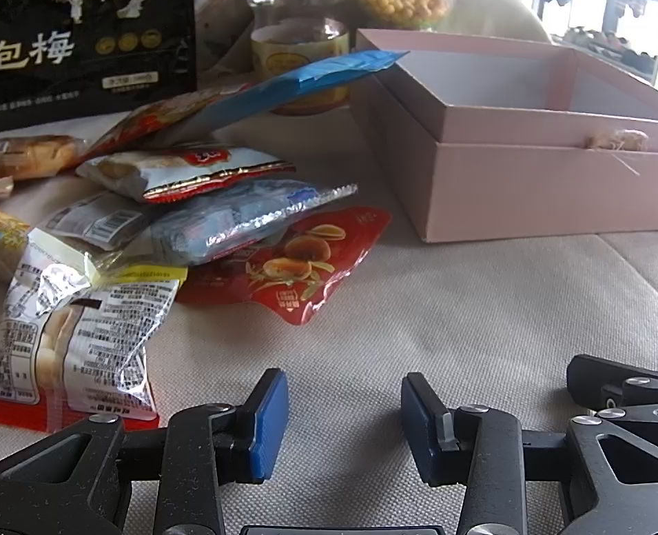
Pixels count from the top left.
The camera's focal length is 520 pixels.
Q: Estimate how far the snack packets near (146, 220) lies from the point at (236, 242) in the physical scene.
A: 5.1 centimetres
Q: Give an estimate of the distance between the point at (384, 196) and the point at (38, 96).
A: 30.3 centimetres
Q: Could you check which is nearer to the camera, the point at (286, 468) or the point at (529, 237)?
A: the point at (286, 468)
Q: Is the snack packets near (146, 220) less than 10 centimetres from the camera?
A: no
Q: how far away is the point at (539, 323) from the camera in this shot
A: 19.9 centimetres
Q: I need to know: is the point at (625, 136) nearer the camera than the point at (38, 96) is?
A: yes
Q: Has the point at (236, 242) got more than 50 centimetres of space between it and the camera?
A: no
